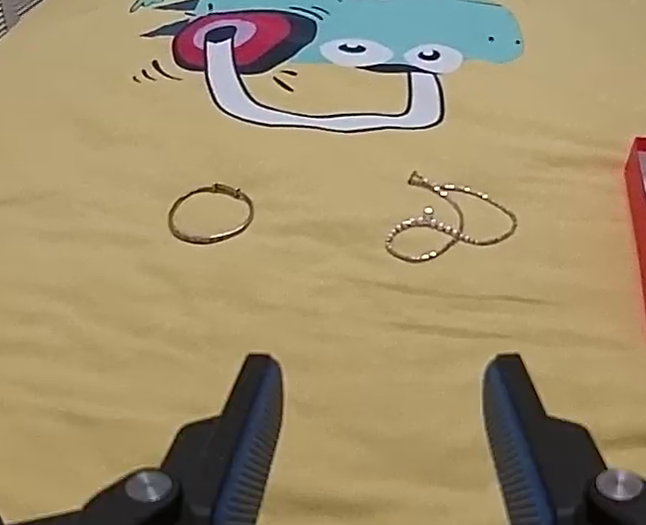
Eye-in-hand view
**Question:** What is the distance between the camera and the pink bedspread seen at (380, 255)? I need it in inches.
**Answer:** I don't see the pink bedspread anywhere in the frame.

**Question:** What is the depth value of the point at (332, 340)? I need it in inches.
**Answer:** ~15.6 in

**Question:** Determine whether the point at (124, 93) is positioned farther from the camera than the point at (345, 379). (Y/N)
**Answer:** Y

